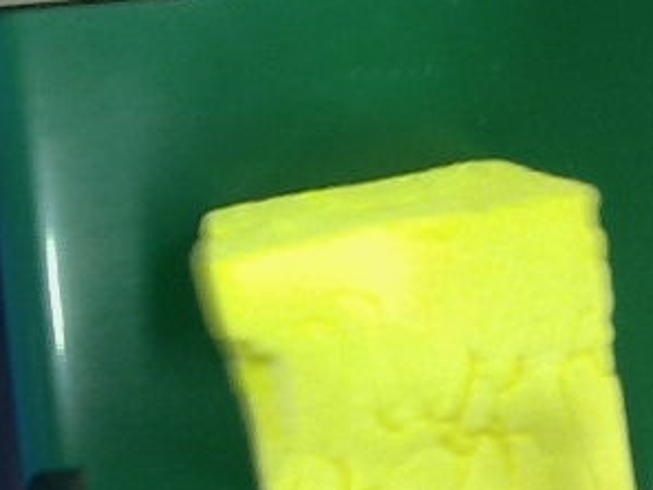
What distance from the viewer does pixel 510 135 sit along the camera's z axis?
0.692 ft

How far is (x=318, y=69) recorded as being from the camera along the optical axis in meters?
0.205

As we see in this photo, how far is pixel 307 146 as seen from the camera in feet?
0.681

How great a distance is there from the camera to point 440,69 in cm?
20.8

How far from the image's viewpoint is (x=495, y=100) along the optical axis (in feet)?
0.688

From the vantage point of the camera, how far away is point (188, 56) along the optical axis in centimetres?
20.2
